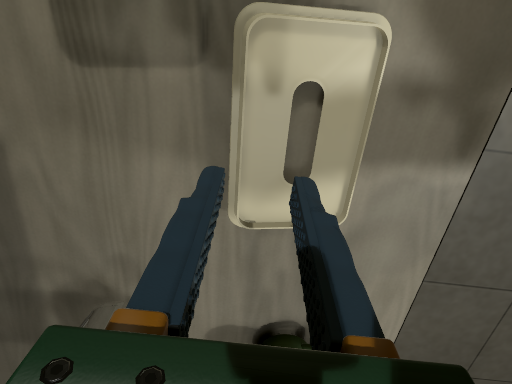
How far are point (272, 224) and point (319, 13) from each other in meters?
0.193

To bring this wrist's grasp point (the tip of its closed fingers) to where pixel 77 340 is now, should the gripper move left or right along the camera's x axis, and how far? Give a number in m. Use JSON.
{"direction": "left", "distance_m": 0.033}

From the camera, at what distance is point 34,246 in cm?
38.5

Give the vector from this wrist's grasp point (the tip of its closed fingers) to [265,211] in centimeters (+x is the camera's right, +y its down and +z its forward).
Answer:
(0.9, 2.3, 15.5)

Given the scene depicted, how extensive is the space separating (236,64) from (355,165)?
0.478 ft

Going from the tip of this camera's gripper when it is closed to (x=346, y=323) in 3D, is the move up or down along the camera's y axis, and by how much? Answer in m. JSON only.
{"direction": "down", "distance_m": 0.037}

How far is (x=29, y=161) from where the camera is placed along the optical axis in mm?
334

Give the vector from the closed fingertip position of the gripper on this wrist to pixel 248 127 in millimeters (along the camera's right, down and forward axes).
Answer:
(-8, -53, 109)

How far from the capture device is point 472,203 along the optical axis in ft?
3.915

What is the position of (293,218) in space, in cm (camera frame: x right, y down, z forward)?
(1.8, 1.2, 14.8)

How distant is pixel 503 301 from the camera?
1.408 meters

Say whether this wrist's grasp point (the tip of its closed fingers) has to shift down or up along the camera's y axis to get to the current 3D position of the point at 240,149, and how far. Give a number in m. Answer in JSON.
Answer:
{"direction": "up", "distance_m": 0.034}

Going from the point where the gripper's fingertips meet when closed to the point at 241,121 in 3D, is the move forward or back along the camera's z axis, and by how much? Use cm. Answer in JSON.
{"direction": "forward", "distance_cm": 9.7}

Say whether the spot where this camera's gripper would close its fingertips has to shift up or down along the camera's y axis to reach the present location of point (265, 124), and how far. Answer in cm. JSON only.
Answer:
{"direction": "up", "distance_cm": 5.6}

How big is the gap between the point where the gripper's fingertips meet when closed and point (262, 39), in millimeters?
139

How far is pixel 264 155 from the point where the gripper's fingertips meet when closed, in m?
0.128

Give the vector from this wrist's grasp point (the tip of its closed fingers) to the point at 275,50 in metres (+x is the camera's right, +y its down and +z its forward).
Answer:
(0.014, -0.109, 0.082)

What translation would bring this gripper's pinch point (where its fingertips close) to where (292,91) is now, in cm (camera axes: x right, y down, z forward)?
(3.0, -8.2, 9.9)

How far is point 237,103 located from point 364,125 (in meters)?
0.118

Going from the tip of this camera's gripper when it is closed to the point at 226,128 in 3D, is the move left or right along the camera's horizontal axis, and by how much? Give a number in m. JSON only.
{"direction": "left", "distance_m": 0.030}
